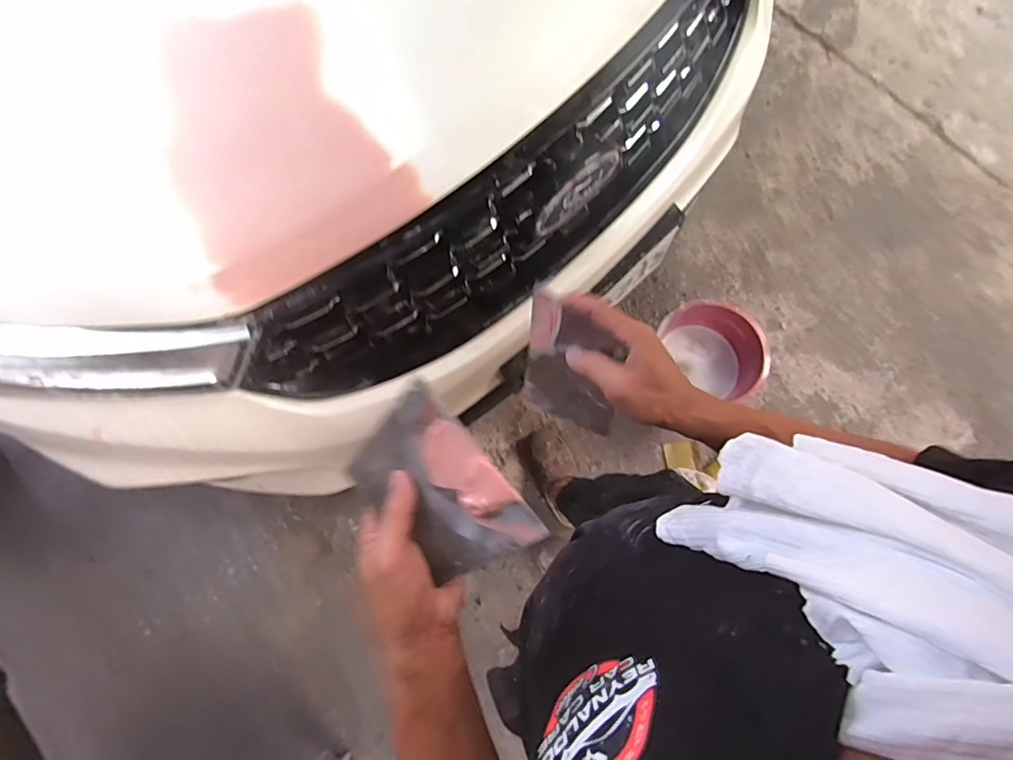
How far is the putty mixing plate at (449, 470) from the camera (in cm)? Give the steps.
Opposite edges: (407, 388), (541, 541)
True size ≈ 14.7 cm
Size in the image = √((541 − 407)² + (541 − 388)²) = 203 px
Focal length ≈ 500 px
Depth = focal length × true size ÷ size in the image = 500 × 14.7 ÷ 203 = 36.2 cm
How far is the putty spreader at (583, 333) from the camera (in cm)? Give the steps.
Opposite edges: (540, 287), (604, 434)
True size ≈ 15.0 cm
Size in the image = √((604 − 540)² + (434 − 287)²) = 160 px
Depth = focal length × true size ÷ size in the image = 500 × 15.0 ÷ 160 = 46.9 cm
